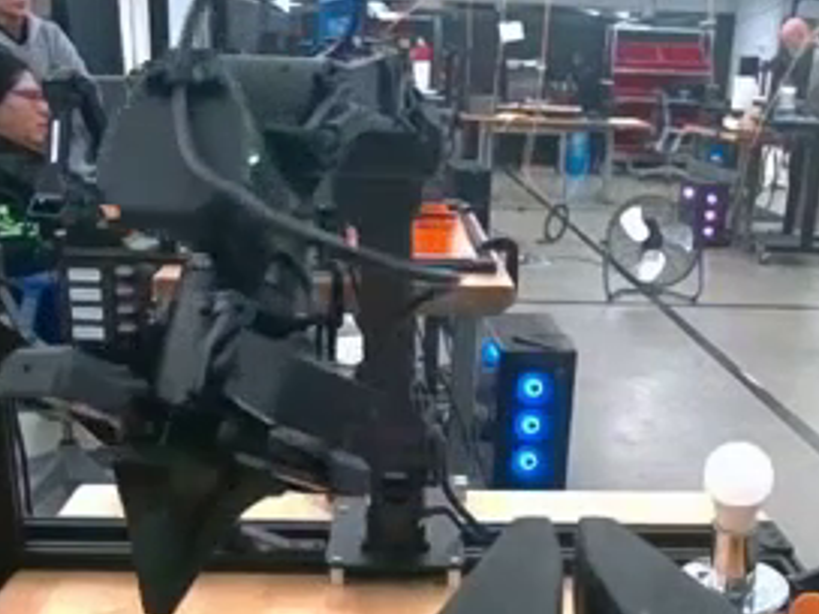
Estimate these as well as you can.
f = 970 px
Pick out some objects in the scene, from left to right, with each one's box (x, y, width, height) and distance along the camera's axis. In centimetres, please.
- black computer tower: [473, 313, 102, 178], 317.6 cm
- black fan: [602, 196, 100, 105], 546.1 cm
- black office chair: [632, 93, 103, 91], 540.6 cm
- black computer tower: [680, 181, 52, 66], 553.9 cm
- white light bulb: [705, 442, 69, 91], 81.8 cm

